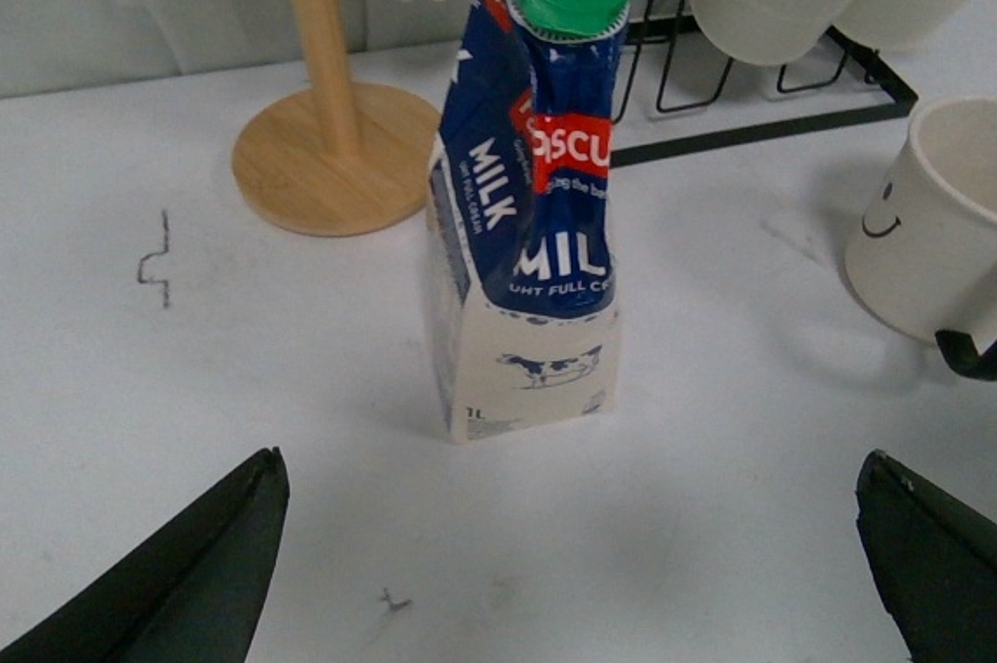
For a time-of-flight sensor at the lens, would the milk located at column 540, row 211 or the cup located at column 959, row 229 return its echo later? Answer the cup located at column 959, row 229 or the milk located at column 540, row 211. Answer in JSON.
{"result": "the cup"}
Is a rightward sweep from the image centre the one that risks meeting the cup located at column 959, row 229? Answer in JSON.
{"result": "yes"}
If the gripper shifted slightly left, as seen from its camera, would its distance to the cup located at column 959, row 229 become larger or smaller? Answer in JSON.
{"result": "larger"}
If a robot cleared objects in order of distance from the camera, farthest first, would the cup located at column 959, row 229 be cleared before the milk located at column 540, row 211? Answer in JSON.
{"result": "yes"}
